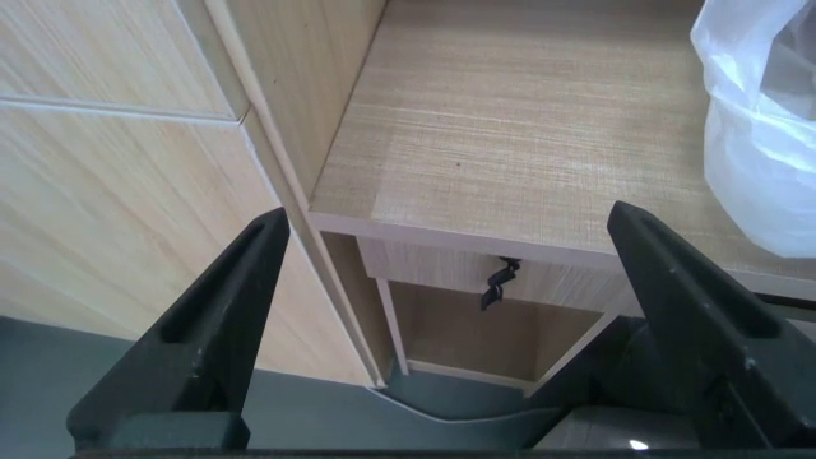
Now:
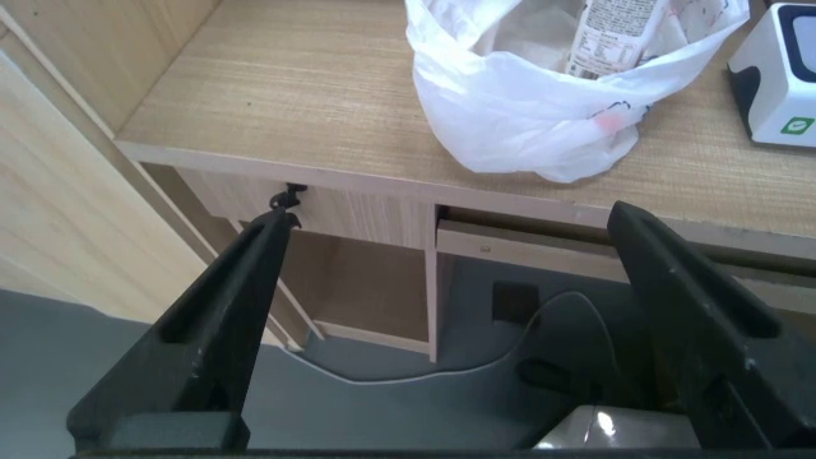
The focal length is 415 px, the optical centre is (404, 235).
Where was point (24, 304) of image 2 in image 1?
[78, 340]
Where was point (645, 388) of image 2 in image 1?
hidden
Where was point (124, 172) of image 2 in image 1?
[305, 244]
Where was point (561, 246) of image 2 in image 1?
[801, 319]
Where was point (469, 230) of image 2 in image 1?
hidden
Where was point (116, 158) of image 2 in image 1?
[301, 229]
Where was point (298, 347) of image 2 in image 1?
[384, 384]
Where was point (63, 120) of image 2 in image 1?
[268, 196]
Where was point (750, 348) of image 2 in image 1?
on the gripper
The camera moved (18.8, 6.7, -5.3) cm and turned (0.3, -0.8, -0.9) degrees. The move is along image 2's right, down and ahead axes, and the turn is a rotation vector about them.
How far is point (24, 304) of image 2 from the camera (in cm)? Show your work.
Match in image 1: (78, 340)
Lens distortion: small
Corrected for the turn = (78, 340) rotated by (-0.3, 0.8, 0.9) degrees = (85, 336)
Disparity in x = 85 - 24 = 61 px
Pixels from centre = 85 - 404 = -319 px
Depth = (focal length × move right - pixels from centre × move ahead) / disparity = (415 × 18.8 - (-319) × (-5.3)) / 61 = (7802 - 1690.7) / 61 = 6111.3 / 61 = 100.2 cm
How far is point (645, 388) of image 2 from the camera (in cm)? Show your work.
Match in image 1: hidden, so can't triangulate
Estimated depth ≈ 81.7 cm
